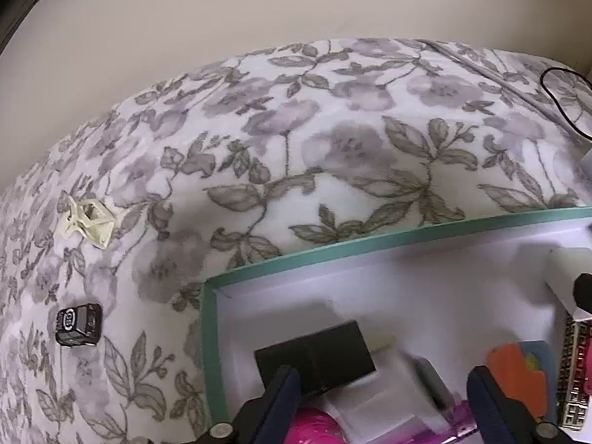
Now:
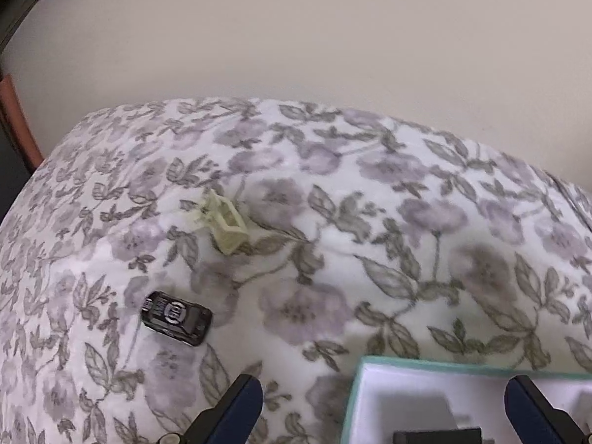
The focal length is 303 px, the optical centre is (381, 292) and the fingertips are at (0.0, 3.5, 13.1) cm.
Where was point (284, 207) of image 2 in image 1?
[140, 180]
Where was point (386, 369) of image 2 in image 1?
[243, 289]
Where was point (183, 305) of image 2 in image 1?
[73, 309]
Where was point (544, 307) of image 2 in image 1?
[437, 160]
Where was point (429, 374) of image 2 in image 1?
[295, 276]
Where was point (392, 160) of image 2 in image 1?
[236, 90]
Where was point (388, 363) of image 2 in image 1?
[235, 279]
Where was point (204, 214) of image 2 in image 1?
[71, 221]
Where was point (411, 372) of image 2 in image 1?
[274, 282]
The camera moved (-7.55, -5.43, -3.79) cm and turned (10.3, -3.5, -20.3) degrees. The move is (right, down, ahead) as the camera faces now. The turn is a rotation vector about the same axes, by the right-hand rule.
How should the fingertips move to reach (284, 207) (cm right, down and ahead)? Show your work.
Match in image 1: (140, 180)
Lens distortion: too large to triangulate
Depth ≈ 26.8 cm
Right of the camera ≈ -9.2 cm
Down from the camera ≈ -8.0 cm
From the fingertips = (right, down, depth) - fingertips = (-9.2, -8.0, 26.8) - (0.0, 3.5, 13.1) = (-9.2, -11.5, 13.7) cm
Between the fingers? no
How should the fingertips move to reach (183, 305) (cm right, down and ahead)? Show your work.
Match in image 1: (73, 309)
Lens distortion: too large to triangulate
Depth ≈ 19.8 cm
Right of the camera ≈ -15.3 cm
Down from the camera ≈ 1.0 cm
From the fingertips = (right, down, depth) - fingertips = (-15.3, 1.0, 19.8) - (0.0, 3.5, 13.1) = (-15.3, -2.5, 6.7) cm
Between the fingers? no
